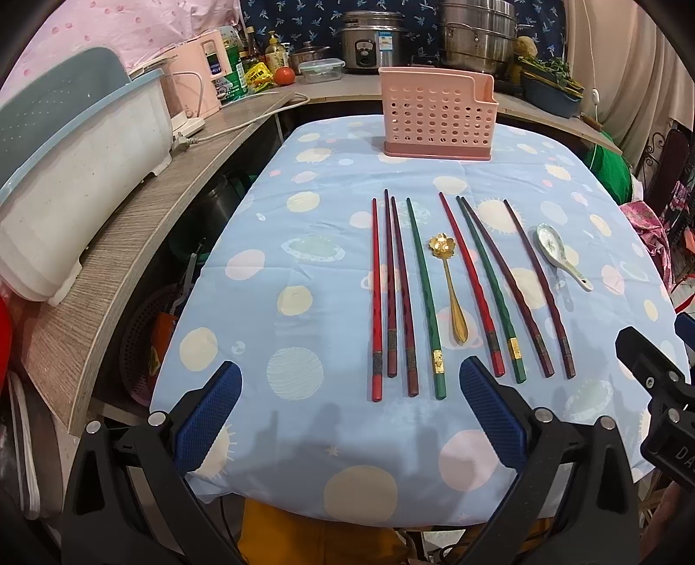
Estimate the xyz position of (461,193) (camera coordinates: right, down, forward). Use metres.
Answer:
(0.151, -0.119, 0.321)

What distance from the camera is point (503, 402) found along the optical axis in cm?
7.3

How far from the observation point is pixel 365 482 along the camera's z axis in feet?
0.493

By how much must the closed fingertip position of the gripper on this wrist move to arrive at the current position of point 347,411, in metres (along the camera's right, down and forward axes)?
(-0.001, 0.063, 0.054)

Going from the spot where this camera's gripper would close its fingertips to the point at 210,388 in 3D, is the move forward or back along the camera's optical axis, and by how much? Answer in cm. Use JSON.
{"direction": "back", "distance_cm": 4.7}

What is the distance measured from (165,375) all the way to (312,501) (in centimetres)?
18.4

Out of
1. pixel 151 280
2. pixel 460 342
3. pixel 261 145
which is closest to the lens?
pixel 460 342

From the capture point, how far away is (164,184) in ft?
1.037

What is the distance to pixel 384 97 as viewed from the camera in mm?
325

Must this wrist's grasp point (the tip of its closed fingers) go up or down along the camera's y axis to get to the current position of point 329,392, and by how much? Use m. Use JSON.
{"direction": "down", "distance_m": 0.051}

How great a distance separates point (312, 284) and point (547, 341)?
9.25 inches

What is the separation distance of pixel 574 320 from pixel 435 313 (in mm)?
156

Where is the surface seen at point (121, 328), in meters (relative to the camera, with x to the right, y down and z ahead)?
(-0.525, 0.107, 0.445)

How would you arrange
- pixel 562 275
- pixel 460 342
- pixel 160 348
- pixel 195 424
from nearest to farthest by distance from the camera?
pixel 195 424
pixel 460 342
pixel 562 275
pixel 160 348

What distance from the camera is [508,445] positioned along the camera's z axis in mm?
63

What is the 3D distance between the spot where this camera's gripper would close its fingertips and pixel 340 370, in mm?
83

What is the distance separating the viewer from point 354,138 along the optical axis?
0.454 metres

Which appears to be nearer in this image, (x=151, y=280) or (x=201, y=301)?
(x=201, y=301)

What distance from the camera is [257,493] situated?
147 mm

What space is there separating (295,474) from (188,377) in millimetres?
135

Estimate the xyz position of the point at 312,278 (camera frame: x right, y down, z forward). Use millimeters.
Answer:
(-36, -3, 262)

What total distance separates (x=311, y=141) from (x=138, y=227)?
1.159ft

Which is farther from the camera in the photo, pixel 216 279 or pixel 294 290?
pixel 216 279

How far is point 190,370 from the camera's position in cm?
21.3

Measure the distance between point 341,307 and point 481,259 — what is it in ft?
0.503

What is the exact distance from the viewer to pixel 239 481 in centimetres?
15.2

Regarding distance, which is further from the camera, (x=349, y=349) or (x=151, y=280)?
(x=151, y=280)
